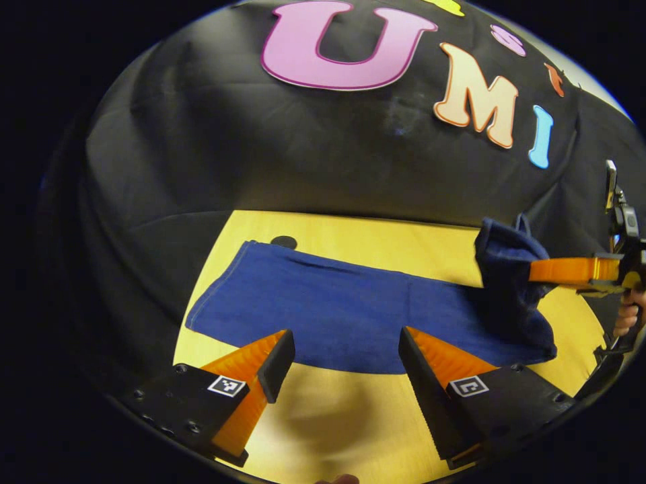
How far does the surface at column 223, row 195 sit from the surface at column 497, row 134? roughly 72.9 cm
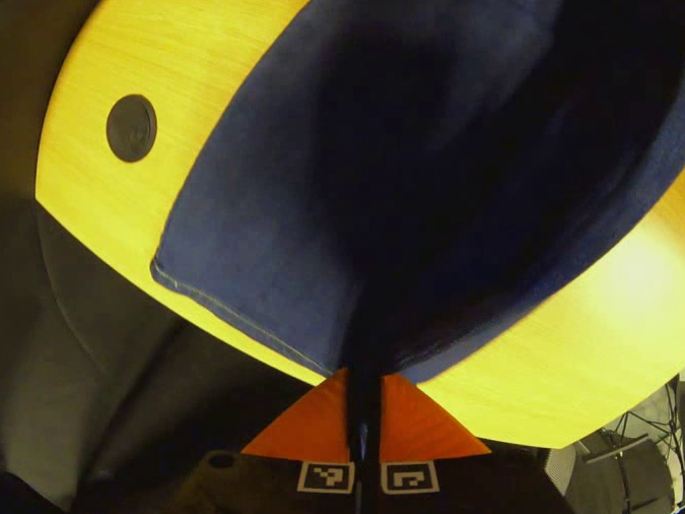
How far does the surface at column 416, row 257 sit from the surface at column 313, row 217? roughly 6.1 cm
